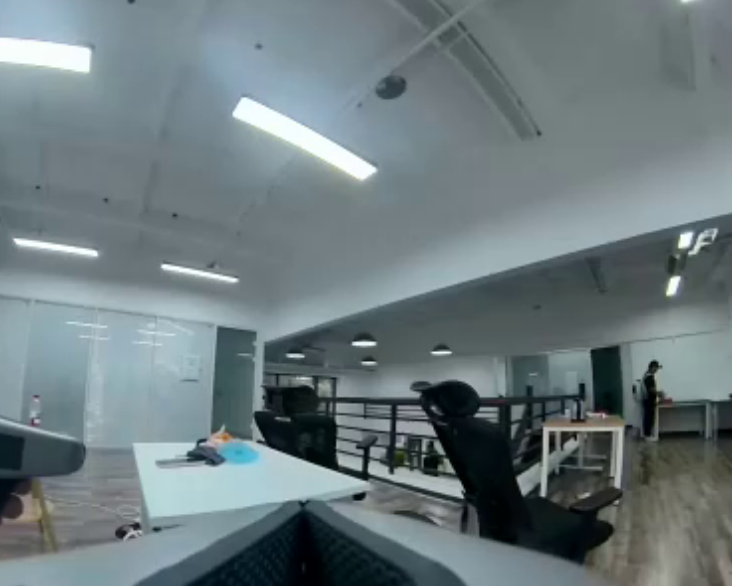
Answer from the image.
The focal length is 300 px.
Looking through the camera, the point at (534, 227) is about 276 cm away.
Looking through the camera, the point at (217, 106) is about 268 cm away.
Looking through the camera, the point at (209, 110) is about 270 cm away.
